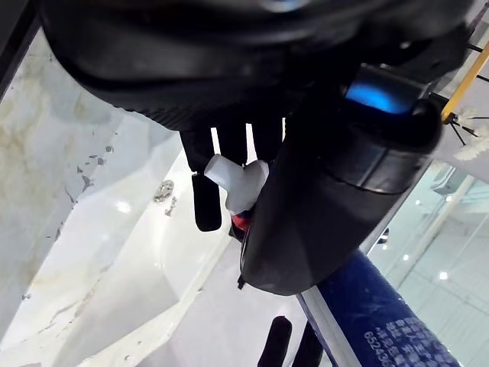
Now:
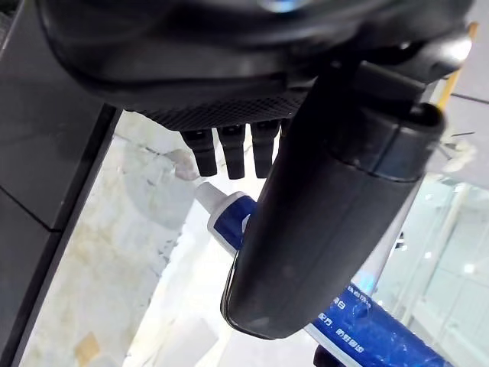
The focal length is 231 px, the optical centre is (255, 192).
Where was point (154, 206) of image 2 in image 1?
hidden
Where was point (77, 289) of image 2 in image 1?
out of view
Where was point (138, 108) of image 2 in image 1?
on the gripper
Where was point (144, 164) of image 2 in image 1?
hidden
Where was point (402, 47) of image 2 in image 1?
on the gripper
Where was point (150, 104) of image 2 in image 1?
on the gripper
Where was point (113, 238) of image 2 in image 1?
[40, 128]
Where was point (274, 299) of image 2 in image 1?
on the gripper
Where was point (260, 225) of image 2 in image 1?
on the gripper
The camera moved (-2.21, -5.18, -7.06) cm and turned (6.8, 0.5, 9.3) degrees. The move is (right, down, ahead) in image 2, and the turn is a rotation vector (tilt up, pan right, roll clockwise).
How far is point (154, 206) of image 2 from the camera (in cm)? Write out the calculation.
Match in image 1: hidden, so can't triangulate
Depth by eye ≈ 25.2 cm
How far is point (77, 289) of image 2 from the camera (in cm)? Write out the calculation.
Match in image 1: out of view, so can't triangulate
Depth by eye ≈ 26.2 cm
